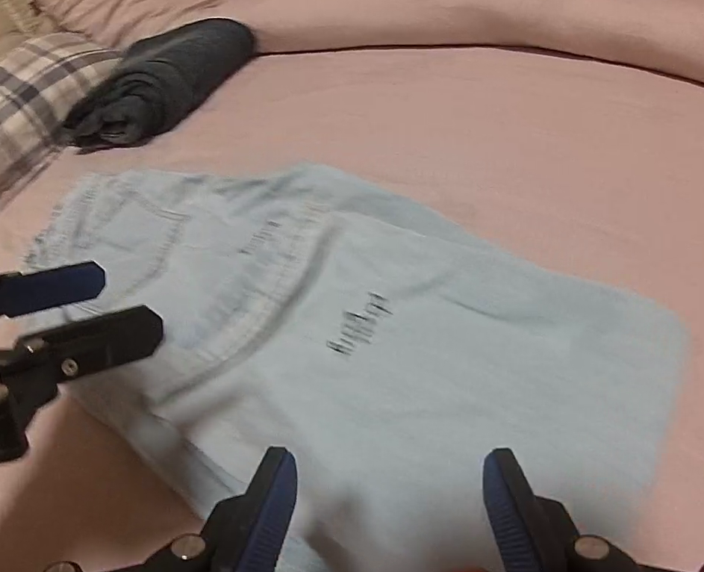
Q1. Give a pixel on any pants, and its distance along the optical axis in centimeters.
A1. <393, 342>, 21 centimetres

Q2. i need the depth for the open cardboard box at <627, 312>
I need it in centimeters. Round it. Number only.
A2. not in frame

